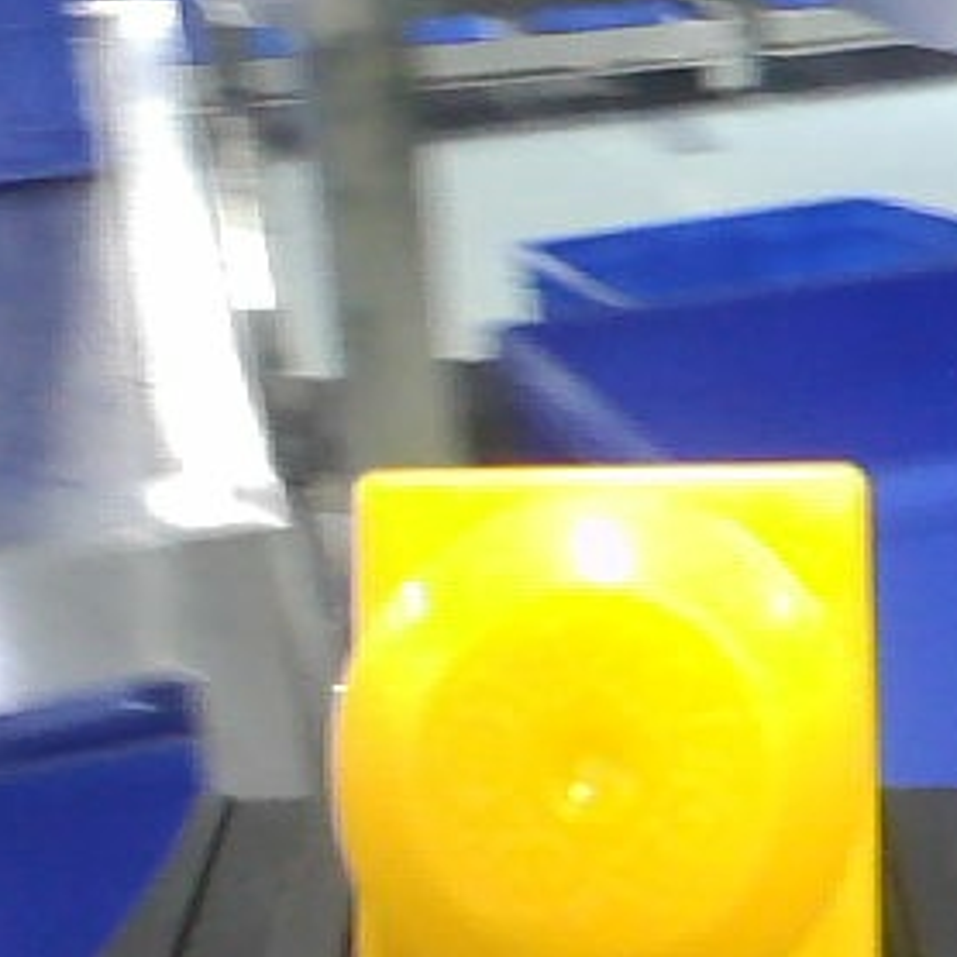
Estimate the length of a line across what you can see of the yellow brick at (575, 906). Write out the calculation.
Physical size ≈ 2.9 cm
Edge pixels: (354, 909), (884, 903)
Size in the image = sqrt((884 - 354)^2 + (909 - 903)^2) = 530 px
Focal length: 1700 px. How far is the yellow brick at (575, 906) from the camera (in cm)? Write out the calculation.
Distance from the camera = focal length * physical size / size in the image = 1700 * 2.9 / 530 = 9.3 cm
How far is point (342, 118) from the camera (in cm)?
55.7
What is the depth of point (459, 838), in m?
0.09
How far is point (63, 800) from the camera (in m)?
1.04
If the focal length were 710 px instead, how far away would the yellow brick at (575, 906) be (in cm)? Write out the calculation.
Distance from the camera = focal length * physical size / size in the image = 710 * 2.9 / 530 = 3.9 cm
